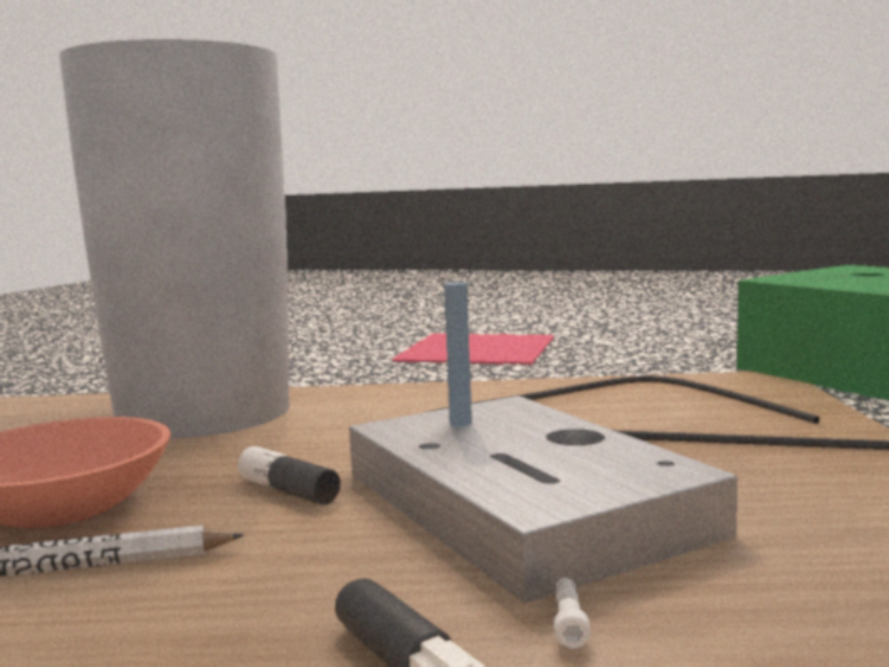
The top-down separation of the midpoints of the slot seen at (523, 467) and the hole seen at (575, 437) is 4 cm.
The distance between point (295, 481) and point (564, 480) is 11 cm.
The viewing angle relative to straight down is 80°.
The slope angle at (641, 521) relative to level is 90°.
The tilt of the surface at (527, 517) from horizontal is 0°.
